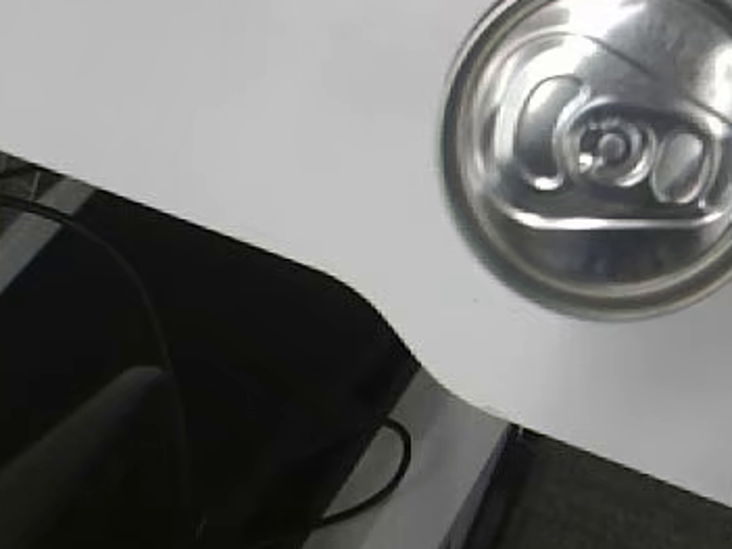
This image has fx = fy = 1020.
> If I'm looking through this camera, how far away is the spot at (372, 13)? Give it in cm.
about 27.7 cm
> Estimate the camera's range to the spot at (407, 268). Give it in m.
about 0.300 m
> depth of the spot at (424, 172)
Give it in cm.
about 29.0 cm
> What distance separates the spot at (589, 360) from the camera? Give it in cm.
about 29.4 cm
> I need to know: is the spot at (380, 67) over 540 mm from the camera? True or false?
false
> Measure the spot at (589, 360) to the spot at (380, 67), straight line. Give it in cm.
about 10.3 cm
